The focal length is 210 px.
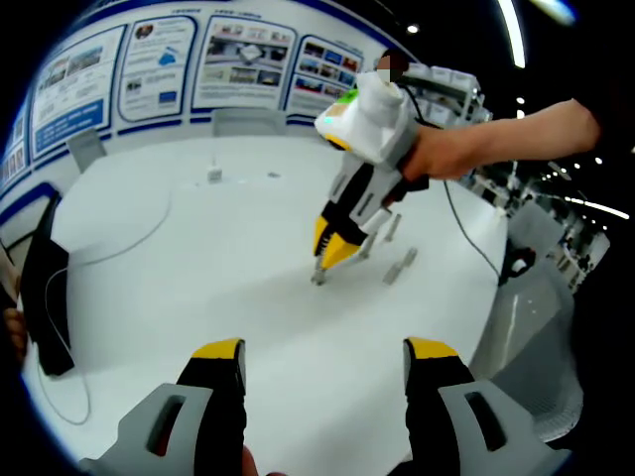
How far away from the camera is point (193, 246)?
0.272 meters

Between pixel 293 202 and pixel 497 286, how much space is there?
53.1 cm

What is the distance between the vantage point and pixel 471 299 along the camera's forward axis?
1.032ft

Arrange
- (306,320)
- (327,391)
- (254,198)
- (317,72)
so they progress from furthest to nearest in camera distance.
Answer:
1. (317,72)
2. (254,198)
3. (306,320)
4. (327,391)

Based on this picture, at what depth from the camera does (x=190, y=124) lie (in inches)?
58.66

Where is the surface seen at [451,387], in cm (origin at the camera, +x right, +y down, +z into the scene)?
(4.9, 5.4, 5.3)

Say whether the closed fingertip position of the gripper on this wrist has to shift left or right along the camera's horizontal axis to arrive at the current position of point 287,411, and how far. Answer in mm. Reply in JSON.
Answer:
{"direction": "left", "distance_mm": 34}

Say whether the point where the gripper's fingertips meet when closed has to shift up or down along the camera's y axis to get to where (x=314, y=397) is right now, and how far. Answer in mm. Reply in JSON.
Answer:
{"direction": "down", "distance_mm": 85}

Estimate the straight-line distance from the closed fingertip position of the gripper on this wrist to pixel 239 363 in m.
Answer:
0.055

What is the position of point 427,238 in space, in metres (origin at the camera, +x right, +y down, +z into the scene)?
(0.254, -0.011, 0.462)

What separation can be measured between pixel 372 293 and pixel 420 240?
0.235 meters

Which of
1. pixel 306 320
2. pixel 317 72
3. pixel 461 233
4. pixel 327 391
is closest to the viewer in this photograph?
pixel 327 391

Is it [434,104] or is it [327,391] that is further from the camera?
[434,104]

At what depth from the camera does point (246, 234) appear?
0.325 meters

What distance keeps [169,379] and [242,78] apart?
2.286m

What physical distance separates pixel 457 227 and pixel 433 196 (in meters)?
0.257

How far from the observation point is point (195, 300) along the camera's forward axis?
0.208 metres

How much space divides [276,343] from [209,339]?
0.070 metres

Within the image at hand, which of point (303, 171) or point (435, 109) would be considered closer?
point (303, 171)

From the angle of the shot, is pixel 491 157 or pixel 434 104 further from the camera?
pixel 434 104

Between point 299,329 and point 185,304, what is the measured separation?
5.33 inches

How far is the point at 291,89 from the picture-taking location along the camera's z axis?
1861 mm

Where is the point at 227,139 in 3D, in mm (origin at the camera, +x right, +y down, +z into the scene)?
(-442, -492, 842)

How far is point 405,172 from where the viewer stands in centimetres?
17.9

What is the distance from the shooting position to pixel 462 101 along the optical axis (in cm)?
176.7

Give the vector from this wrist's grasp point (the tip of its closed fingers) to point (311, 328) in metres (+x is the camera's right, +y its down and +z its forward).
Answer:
(-0.015, 0.037, 0.105)

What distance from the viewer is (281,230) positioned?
355 mm
